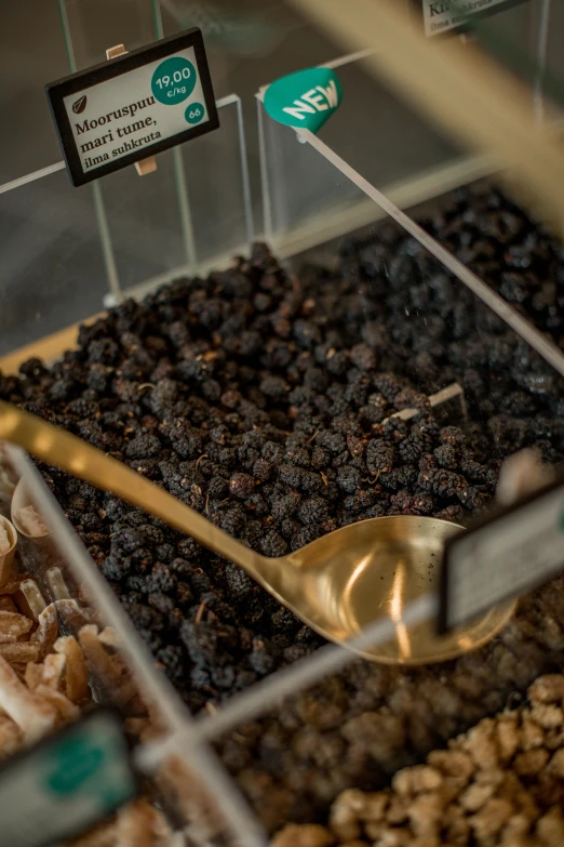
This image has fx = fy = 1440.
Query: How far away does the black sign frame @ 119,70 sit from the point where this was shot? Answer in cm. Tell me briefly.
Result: Its depth is about 72.0 centimetres.
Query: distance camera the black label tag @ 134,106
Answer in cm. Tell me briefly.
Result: Estimated at 73.6 centimetres.
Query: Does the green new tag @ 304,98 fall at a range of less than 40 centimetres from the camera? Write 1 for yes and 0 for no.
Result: 0
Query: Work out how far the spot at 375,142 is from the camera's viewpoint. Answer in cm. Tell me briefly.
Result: That's 87.1 centimetres.
